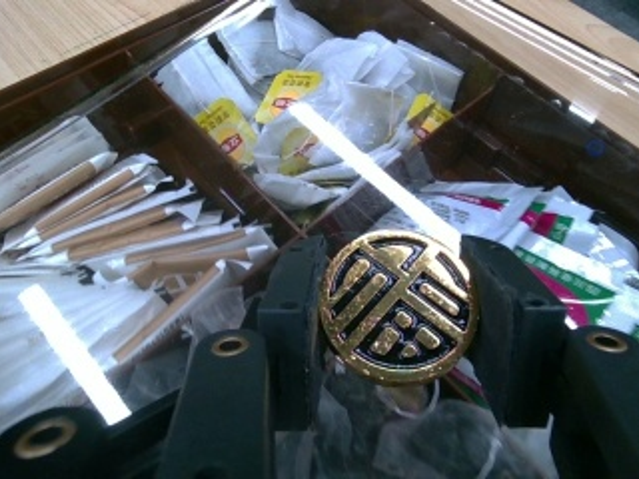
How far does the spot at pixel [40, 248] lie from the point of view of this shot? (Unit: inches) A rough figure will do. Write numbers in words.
seven inches
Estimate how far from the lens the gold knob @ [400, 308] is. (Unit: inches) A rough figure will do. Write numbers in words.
three inches
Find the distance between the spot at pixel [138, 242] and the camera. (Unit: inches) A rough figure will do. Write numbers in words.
seven inches
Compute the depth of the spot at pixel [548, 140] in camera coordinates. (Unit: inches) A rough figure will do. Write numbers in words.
eight inches
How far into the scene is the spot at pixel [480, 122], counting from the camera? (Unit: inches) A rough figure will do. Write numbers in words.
nine inches
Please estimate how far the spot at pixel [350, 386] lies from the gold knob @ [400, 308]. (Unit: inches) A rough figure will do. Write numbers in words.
two inches
